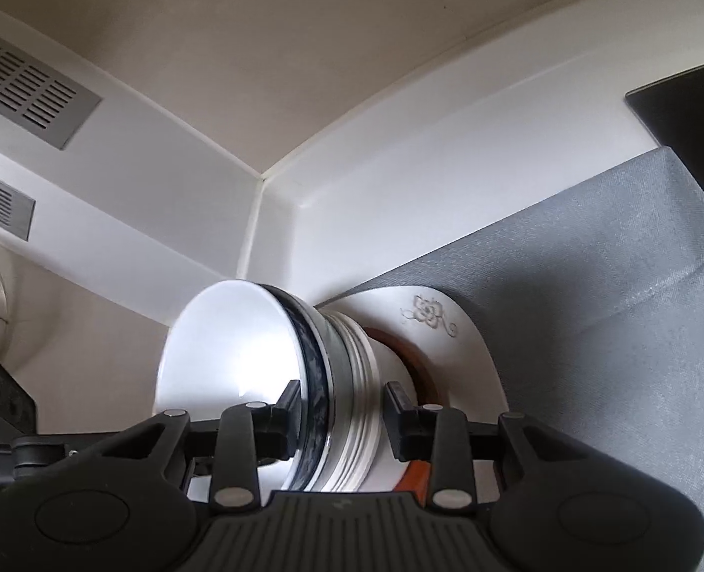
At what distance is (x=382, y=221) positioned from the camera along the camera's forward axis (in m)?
0.315

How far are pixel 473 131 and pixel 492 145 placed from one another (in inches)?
1.09

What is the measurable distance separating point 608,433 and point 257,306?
17.9 cm

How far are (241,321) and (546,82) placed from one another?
300 millimetres

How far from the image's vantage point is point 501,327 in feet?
0.659

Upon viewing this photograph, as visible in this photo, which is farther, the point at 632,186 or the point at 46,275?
the point at 46,275

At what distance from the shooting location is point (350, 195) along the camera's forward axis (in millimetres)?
364

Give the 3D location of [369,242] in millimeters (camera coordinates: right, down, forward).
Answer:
(15, -36, 316)

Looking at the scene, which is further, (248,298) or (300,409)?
(248,298)

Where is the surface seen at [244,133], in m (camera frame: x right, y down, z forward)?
(-0.109, -0.158, 0.352)

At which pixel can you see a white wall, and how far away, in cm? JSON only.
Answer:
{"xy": [381, 216], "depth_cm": 32.0}

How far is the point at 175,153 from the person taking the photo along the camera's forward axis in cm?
31.7

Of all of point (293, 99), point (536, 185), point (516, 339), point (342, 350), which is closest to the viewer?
point (342, 350)

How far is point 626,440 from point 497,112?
0.265 meters

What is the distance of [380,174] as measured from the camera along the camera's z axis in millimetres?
345

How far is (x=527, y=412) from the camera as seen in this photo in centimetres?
17.1

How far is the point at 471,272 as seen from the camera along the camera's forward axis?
0.229 metres

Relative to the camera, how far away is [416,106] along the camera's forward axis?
310mm
